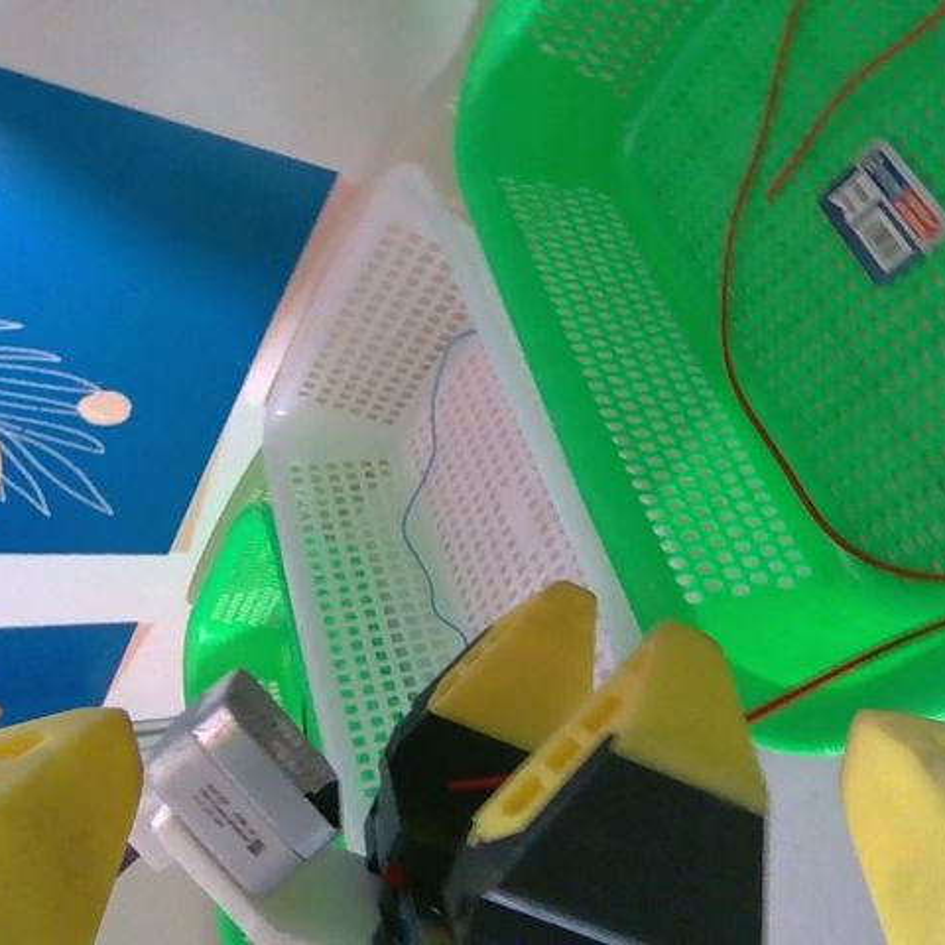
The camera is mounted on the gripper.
which way should the gripper go, right or left, to give the label more room? Format: JSON
Answer: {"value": "left"}
If the gripper's fingertips can go 69 centimeters, is the white basket at 499,530 too far away to reach in a straight line? Format: JSON
Answer: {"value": false}
From where the camera sits, is the label farther or closer than the white basket at 499,530? Format: JSON
Answer: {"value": "closer"}
If the robot picked up the label and carried it over to the white basket at 499,530, would it move up or down in the image? Format: JSON
Answer: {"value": "down"}
